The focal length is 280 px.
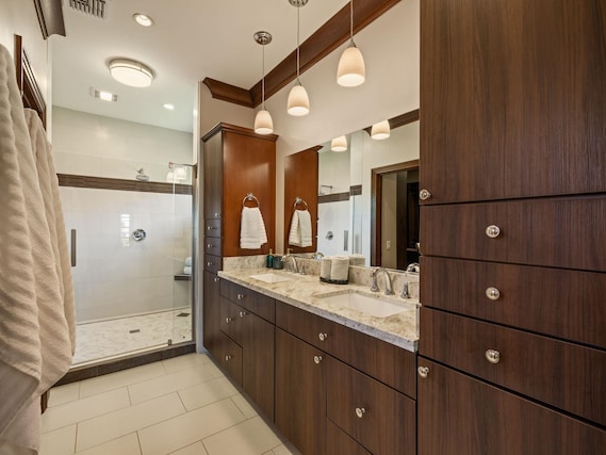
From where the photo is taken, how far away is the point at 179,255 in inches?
136

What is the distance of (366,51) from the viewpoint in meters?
1.84

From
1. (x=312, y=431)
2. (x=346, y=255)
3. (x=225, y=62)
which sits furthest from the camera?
(x=225, y=62)

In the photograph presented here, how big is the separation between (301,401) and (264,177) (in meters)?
1.88

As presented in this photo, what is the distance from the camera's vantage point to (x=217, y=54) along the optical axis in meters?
2.35

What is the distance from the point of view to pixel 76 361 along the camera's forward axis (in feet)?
8.01

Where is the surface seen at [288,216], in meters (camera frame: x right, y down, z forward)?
(-0.14, -0.10, 2.58)

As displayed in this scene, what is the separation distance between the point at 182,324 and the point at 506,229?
312 cm

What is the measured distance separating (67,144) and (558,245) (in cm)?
458

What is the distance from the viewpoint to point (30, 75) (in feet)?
4.25

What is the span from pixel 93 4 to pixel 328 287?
2.36m

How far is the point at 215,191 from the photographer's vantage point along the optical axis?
2.59 m

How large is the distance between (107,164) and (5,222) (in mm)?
3671

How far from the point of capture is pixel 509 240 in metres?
0.76

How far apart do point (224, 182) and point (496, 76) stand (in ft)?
6.79

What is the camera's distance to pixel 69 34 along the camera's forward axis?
6.83 ft

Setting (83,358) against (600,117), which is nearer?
(600,117)

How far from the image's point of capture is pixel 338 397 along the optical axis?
1.25m

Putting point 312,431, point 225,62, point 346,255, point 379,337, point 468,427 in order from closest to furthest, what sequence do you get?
point 468,427, point 379,337, point 312,431, point 346,255, point 225,62

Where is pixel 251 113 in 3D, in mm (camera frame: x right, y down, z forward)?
(-553, -1221, 3037)

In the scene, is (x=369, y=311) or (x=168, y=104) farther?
(x=168, y=104)

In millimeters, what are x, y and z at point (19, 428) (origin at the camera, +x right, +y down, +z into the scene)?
(-643, 456, 629)
